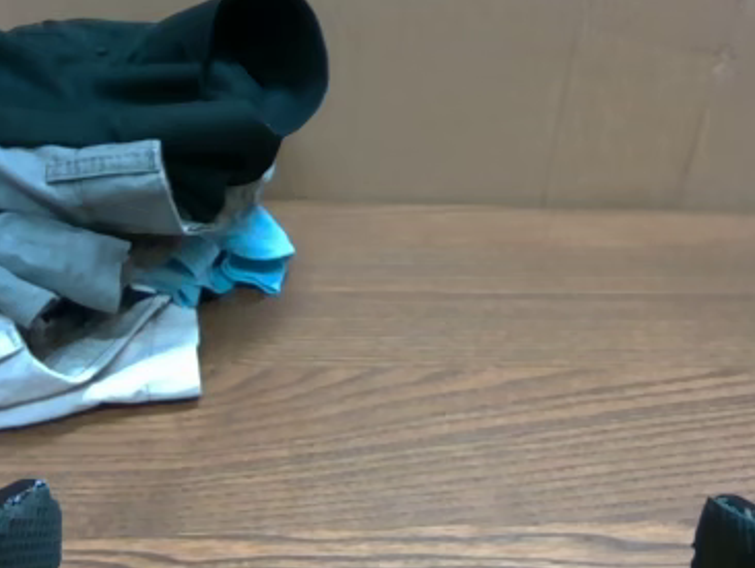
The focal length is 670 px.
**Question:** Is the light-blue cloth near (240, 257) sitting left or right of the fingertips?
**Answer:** left

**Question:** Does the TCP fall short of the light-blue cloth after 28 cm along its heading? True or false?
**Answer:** true

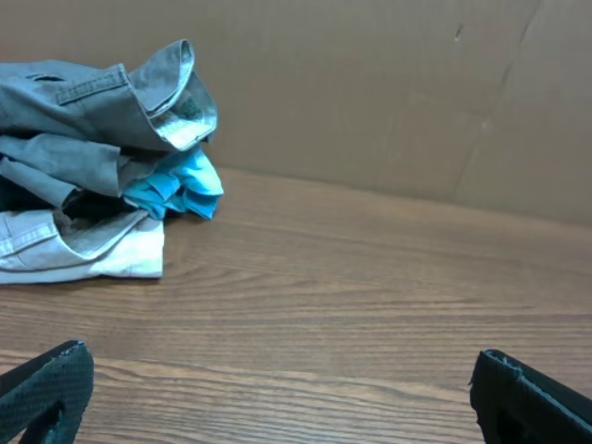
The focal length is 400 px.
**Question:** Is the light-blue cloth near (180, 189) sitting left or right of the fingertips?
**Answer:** left

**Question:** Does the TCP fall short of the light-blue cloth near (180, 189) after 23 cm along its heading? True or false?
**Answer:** true

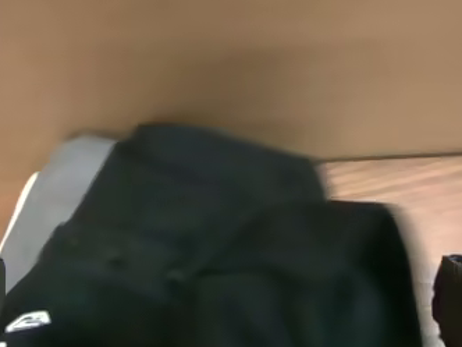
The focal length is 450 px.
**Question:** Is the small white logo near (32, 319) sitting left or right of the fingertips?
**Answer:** left

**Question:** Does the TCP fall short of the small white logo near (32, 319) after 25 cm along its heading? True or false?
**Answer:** false

